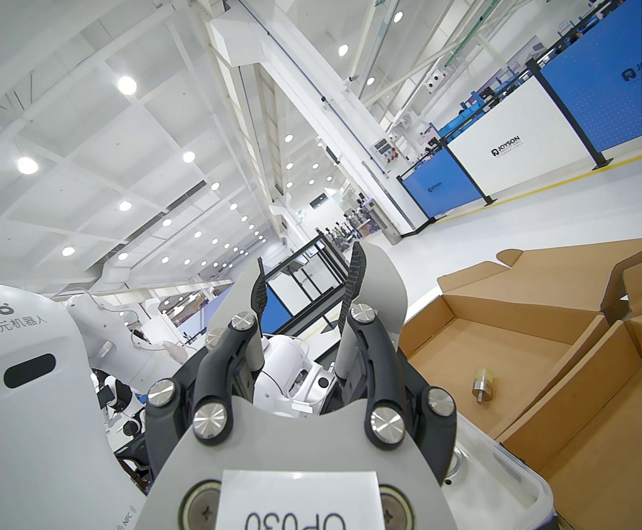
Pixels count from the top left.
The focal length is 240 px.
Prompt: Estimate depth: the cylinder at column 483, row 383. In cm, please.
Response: 36.0 cm

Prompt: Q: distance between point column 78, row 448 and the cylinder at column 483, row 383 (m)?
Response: 0.573 m

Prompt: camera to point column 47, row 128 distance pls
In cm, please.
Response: 228.1 cm

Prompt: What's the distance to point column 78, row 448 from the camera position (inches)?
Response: 11.1 in

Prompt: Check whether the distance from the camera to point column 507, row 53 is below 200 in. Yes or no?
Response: yes

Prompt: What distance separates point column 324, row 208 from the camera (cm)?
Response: 557.7 cm

